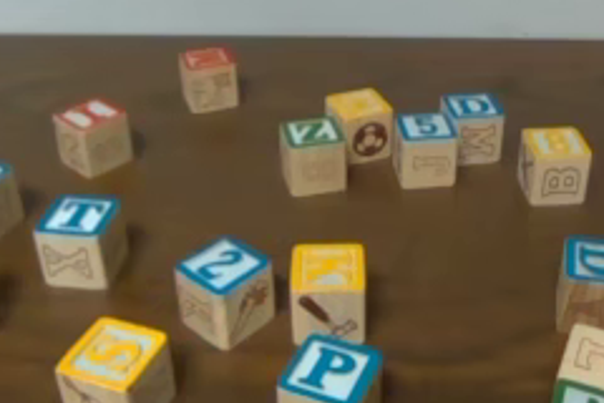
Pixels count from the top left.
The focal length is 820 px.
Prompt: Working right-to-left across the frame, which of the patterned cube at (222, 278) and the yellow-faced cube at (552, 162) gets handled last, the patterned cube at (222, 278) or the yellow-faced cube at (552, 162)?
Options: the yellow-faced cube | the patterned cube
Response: the patterned cube

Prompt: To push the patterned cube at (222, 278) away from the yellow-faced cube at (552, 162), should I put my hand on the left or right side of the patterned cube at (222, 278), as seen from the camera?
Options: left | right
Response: right

